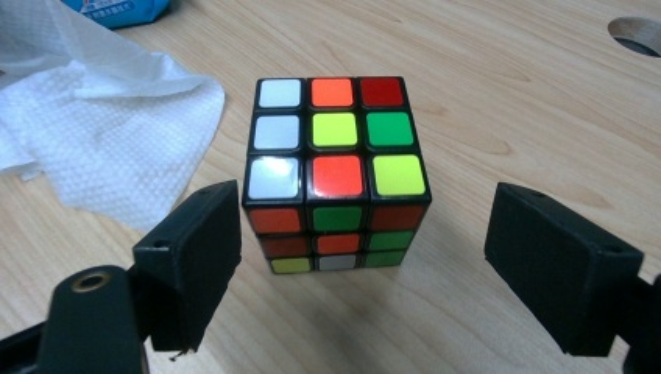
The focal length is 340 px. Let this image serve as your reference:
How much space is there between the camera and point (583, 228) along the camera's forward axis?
0.07 metres

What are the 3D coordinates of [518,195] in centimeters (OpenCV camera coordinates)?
(4.7, 0.2, 8.5)

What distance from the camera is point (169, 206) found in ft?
0.53

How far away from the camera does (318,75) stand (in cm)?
21.3

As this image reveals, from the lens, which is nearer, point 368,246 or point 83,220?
point 368,246

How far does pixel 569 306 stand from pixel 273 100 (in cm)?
8.8

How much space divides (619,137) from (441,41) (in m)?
0.12

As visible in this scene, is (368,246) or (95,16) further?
(95,16)

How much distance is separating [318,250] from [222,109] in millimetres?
114

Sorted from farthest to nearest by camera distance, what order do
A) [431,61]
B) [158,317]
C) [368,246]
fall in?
[431,61], [368,246], [158,317]

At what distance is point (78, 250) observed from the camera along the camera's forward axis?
147mm

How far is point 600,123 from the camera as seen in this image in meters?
0.19

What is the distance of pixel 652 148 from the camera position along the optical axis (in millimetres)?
183

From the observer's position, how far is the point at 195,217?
0.07 metres

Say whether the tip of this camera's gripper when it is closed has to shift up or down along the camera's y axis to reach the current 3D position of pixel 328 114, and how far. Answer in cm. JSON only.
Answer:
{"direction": "up", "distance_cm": 2.7}

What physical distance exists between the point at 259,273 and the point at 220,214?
0.07m

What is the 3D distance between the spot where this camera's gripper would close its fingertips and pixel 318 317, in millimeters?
51

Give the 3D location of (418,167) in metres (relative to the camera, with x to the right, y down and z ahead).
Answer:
(0.025, -0.005, 0.095)

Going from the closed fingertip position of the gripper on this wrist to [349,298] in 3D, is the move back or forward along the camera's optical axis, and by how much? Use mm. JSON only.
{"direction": "forward", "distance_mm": 25}

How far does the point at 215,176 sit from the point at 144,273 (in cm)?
11.0

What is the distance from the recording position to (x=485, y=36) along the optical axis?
239 mm

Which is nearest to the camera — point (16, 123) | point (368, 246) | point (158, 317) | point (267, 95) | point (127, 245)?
point (158, 317)

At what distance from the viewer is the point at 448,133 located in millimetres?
188

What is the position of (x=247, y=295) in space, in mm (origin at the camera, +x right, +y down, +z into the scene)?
(-34, 44, 138)

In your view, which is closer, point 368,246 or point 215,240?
point 215,240

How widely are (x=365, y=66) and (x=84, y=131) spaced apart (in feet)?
0.55

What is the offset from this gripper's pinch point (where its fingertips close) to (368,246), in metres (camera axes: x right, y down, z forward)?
(0.005, 0.016, 0.012)
